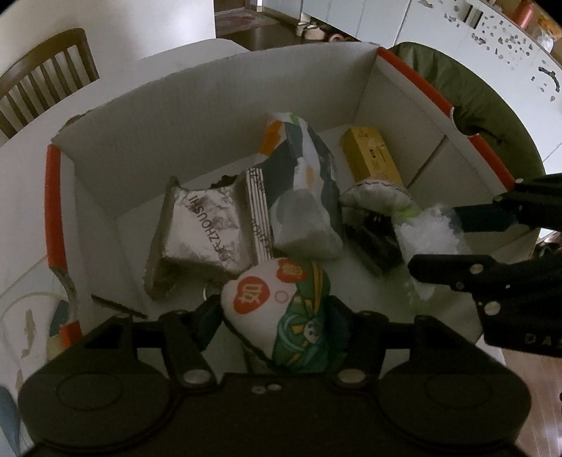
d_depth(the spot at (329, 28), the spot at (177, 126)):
1467 millimeters.
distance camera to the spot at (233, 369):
170 millimeters.
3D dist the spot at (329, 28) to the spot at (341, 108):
2191 millimeters.
